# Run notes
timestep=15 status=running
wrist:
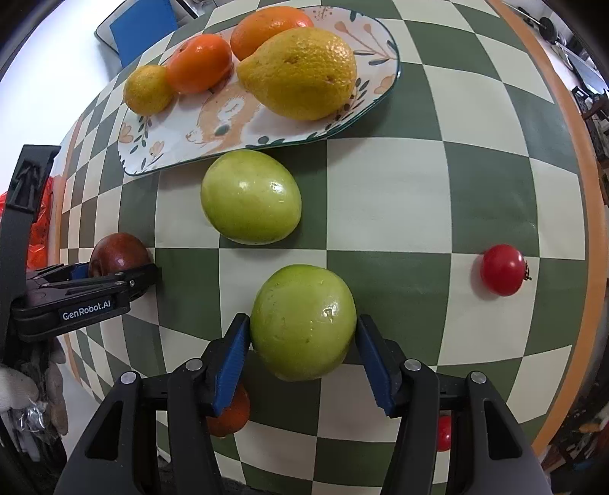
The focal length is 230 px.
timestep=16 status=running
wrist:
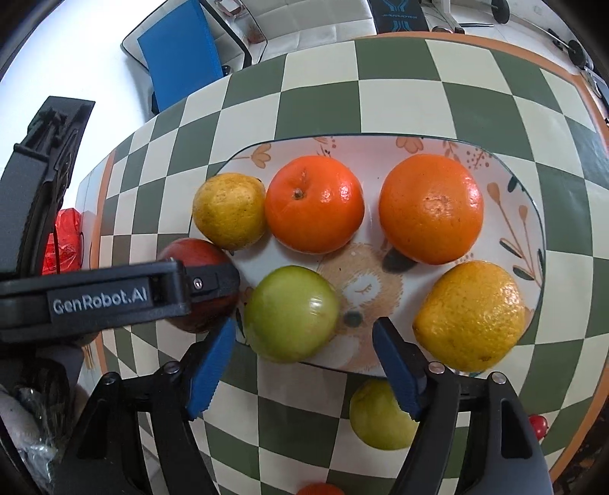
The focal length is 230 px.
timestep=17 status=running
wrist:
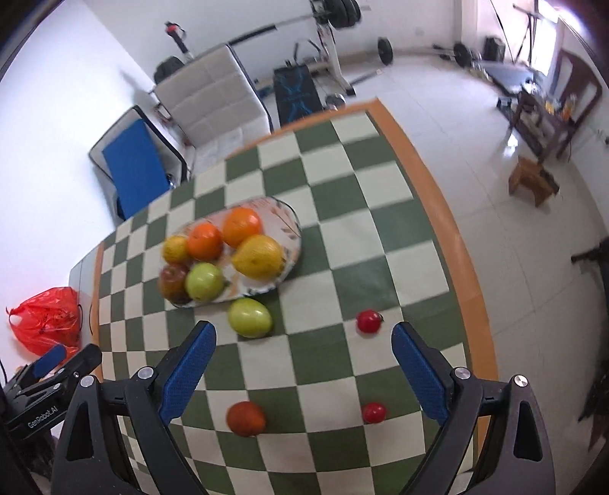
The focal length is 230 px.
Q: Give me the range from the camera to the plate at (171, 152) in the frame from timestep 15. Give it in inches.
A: About 6.6 inches.
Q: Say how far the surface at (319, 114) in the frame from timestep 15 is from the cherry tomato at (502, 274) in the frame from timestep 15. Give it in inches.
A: That's roughly 5.4 inches.
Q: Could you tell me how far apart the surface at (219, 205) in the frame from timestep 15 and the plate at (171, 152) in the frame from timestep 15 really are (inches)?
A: That's roughly 4.4 inches.
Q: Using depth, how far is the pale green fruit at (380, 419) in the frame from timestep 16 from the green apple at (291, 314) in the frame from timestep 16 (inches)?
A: My estimate is 3.3 inches.
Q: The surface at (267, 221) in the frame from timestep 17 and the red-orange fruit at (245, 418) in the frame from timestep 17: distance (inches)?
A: Straight line: 11.6 inches.
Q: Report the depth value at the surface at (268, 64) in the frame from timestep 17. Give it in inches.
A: I'd estimate 59.0 inches.
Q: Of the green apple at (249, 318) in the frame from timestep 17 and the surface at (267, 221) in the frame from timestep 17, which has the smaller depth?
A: Closer: the green apple at (249, 318) in the frame from timestep 17
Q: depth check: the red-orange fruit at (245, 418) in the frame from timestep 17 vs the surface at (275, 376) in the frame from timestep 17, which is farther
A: The surface at (275, 376) in the frame from timestep 17, I'd say.
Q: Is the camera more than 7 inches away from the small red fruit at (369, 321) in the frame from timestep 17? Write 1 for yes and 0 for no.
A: 1
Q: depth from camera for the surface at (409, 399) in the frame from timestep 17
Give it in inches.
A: 9.6 inches or so.
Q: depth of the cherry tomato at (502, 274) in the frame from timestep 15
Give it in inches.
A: I'd say 3.8 inches.
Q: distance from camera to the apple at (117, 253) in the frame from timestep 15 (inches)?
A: The depth is 5.8 inches.
